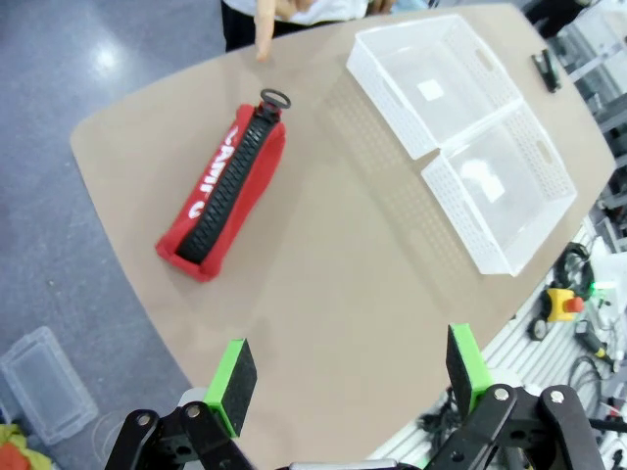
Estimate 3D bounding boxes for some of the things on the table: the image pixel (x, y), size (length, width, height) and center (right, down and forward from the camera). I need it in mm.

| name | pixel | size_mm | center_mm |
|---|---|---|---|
| red pencil case | [248, 157] | [289, 76, 108] | [-82, -87, 402] |

